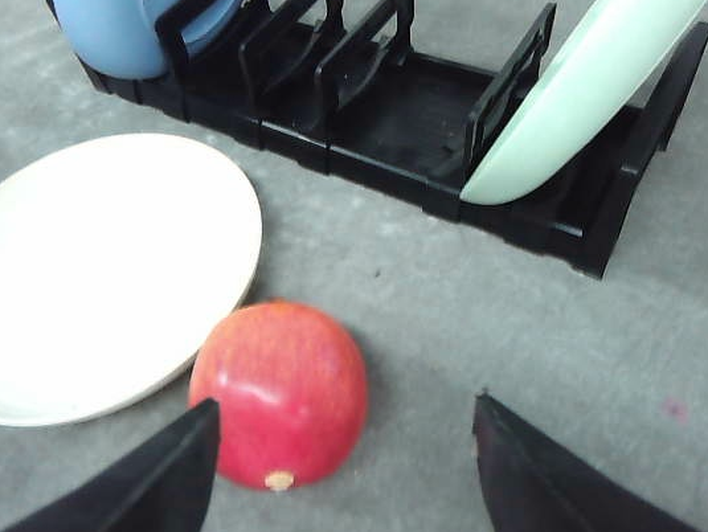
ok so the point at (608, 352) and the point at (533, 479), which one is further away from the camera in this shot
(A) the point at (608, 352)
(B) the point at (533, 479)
A

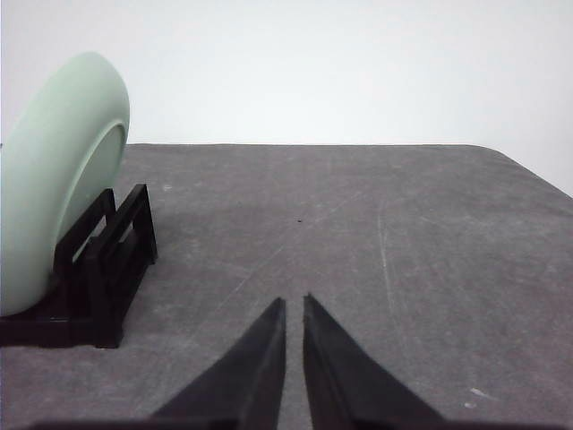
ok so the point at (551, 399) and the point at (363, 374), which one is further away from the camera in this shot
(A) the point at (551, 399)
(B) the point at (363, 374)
A

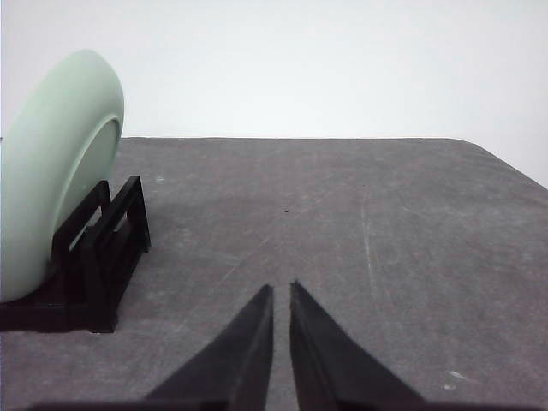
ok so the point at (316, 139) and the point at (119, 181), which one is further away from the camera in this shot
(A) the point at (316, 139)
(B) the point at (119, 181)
A

